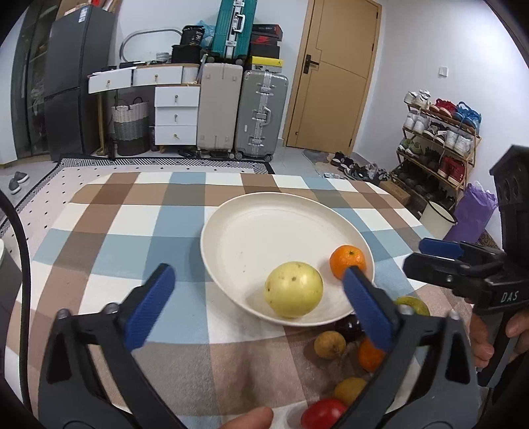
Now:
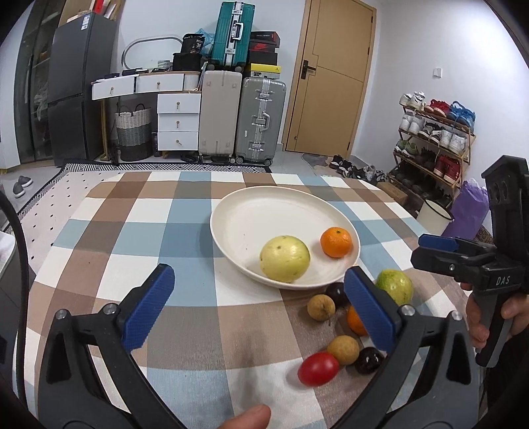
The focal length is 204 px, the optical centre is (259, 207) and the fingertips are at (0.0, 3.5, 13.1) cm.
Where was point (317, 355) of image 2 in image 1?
[324, 402]
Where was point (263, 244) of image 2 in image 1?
[268, 270]
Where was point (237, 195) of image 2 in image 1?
[234, 204]
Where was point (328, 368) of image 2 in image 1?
[335, 416]
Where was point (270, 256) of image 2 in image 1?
[281, 288]
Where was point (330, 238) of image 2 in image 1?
[342, 261]
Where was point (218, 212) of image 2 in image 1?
[211, 225]
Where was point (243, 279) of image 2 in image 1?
[240, 310]
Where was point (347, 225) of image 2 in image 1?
[358, 238]
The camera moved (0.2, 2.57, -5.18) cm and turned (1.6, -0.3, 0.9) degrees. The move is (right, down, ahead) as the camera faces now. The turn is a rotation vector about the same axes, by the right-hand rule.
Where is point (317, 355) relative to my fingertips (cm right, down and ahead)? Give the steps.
Match in image 1: (324, 402)
Lens distortion: too large to triangulate
Depth ≈ 14.7 cm
Right of the camera ≈ 5.5 cm
Down from the camera ≈ 13.8 cm
From the fingertips = (right, down, depth) − fingertips = (5.5, 13.8, 14.7) − (0.0, 3.5, 13.1) = (5.5, 10.3, 1.6) cm
Between the fingers? no
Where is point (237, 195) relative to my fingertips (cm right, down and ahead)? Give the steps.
Match in image 1: (234, 204)
Lens distortion: small
Without the rotation = (234, 204) rotated by (-1.6, 0.3, -0.9) degrees = (235, 210)
Parallax in y = 210 − 195 = 15 px
Pixels from centre = 210 − 207 = 3 px
Depth = (focal length × move down − pixels from centre × move ahead) / parallax = (204 × 2.57 − 3 × (-5.18)) / 15 = (524.28 − (-15.54)) / 15 = 539.82 / 15 = 36.0 cm
Right of the camera = (x − centre x) × depth / focal length = (237 − 259) × 36.0 / 204 = -3.9 cm
Down from the camera = (y − centre y) × depth / focal length = (195 − 207) × 36.0 / 204 = -2.1 cm
From the fingertips = (right, down, depth) − fingertips = (-3.9, -2.1, 36.0) − (0.0, 3.5, 13.1) = (-3.9, -5.6, 22.9) cm
Between the fingers? no
